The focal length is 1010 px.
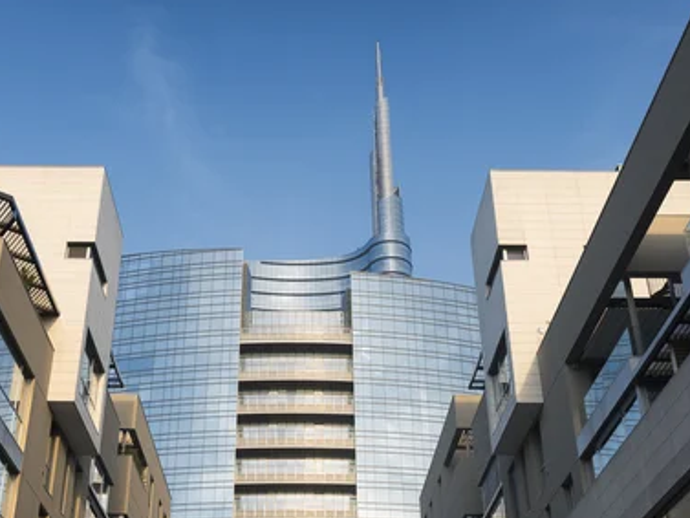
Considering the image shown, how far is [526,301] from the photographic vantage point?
37.8 meters

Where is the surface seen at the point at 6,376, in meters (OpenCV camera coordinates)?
(-10.20, 3.53, 30.03)

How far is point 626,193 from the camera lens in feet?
89.8

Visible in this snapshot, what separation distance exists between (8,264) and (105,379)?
11.2 metres

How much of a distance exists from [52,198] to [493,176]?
58.0 ft

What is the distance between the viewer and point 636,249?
2745 centimetres

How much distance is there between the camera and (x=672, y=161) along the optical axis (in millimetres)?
24430

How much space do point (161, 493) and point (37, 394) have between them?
3032 centimetres

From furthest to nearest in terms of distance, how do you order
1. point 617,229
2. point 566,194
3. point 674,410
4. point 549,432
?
point 566,194 → point 549,432 → point 617,229 → point 674,410

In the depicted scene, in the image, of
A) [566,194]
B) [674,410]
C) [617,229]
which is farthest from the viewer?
[566,194]

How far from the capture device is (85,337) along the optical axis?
36.8 m

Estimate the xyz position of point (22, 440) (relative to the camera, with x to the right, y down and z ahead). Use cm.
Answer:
(-1010, 568, 3118)

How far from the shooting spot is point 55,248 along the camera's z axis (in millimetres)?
38723

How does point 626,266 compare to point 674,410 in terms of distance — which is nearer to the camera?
point 674,410

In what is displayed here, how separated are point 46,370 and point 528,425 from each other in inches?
676

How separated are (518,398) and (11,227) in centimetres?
1800

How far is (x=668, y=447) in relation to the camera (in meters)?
23.0

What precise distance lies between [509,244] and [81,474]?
19.0 metres

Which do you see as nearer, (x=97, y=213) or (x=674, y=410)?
(x=674, y=410)

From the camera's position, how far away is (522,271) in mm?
38471

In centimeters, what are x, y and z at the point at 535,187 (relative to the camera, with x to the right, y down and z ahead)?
(757, -283, 4040)

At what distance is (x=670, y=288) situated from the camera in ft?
92.5

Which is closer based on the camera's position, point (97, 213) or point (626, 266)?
point (626, 266)
